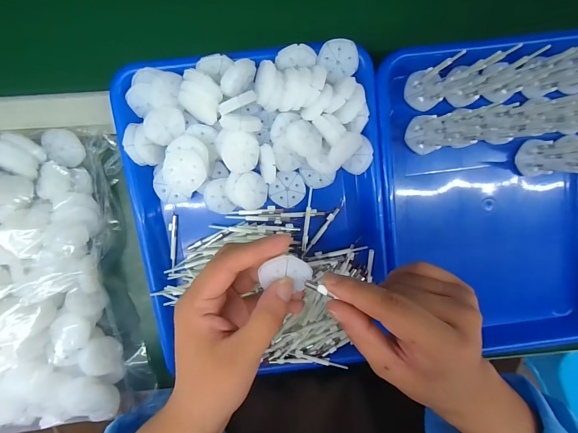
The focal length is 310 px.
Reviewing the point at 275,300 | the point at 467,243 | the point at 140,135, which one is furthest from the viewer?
the point at 467,243

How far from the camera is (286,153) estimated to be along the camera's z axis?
0.303m

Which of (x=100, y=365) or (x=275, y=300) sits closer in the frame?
(x=275, y=300)

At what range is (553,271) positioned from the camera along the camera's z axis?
0.368m

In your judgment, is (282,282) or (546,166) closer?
(282,282)

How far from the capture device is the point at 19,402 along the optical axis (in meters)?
0.320

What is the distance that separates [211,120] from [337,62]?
0.130 m

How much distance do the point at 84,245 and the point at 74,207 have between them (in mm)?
41

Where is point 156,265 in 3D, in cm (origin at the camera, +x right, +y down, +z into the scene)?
(-13.7, 5.1, 32.0)

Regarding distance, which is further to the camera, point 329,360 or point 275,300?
point 329,360

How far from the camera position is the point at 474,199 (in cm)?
34.3

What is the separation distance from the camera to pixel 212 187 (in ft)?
1.022

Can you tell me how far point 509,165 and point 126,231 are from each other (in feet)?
1.425

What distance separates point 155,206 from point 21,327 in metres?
0.168

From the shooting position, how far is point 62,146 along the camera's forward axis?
307 mm

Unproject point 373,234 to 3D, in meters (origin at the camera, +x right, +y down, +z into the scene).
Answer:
(0.089, 0.019, 0.324)

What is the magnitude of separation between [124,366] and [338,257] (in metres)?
0.275

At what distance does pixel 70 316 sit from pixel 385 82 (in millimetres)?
392

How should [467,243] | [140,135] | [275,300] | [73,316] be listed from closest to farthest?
1. [275,300]
2. [140,135]
3. [73,316]
4. [467,243]

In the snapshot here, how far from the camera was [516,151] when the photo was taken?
0.334 metres

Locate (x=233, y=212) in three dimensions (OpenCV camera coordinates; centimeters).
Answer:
(-5.9, -0.4, 32.7)

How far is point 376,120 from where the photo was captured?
0.989ft

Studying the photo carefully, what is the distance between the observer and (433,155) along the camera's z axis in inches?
12.95
